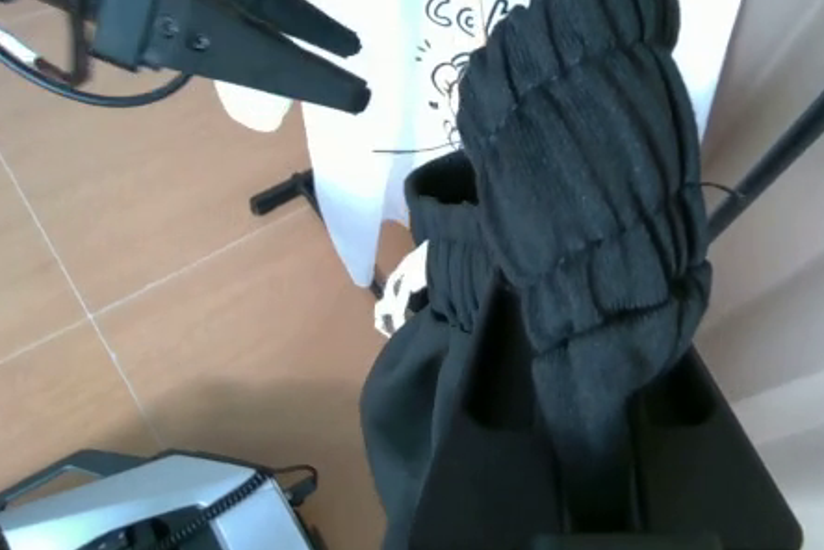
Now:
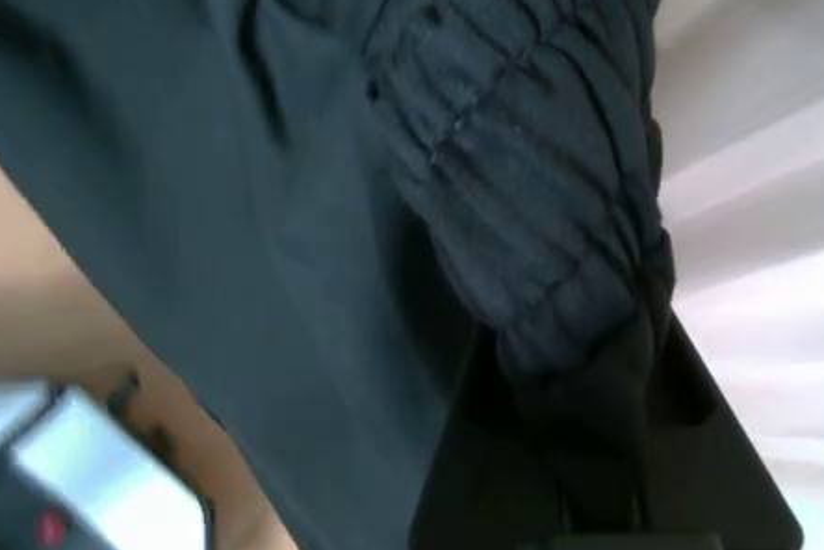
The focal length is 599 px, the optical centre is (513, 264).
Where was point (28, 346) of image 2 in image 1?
[236, 437]
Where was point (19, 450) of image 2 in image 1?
[220, 518]
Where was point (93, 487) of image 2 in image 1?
out of view
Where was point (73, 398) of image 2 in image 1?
[269, 483]
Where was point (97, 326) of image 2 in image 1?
[289, 431]
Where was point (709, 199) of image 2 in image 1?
out of view
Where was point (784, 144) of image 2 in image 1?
out of view
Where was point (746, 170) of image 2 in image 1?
out of view
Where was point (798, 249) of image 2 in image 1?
out of view
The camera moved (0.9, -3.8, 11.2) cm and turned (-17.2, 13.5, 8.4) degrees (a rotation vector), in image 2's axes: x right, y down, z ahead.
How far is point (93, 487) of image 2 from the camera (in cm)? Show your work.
Match in image 1: out of view, so can't triangulate
Depth by eye ≈ 73.2 cm
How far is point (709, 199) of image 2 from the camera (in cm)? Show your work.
Match in image 1: out of view, so can't triangulate
Depth by eye ≈ 82.2 cm
